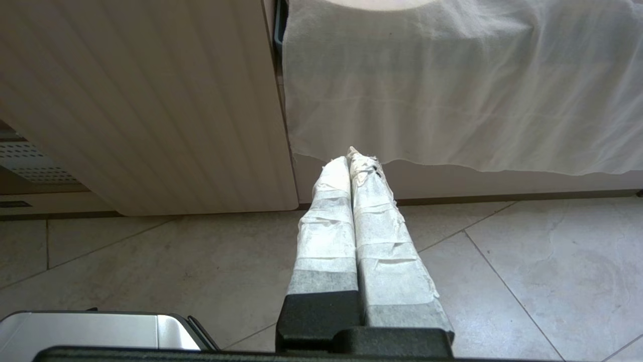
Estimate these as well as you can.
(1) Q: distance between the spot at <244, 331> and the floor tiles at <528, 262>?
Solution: 617 mm.
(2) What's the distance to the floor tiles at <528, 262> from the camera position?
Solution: 690 mm.
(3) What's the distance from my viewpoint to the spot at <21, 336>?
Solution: 418 mm.
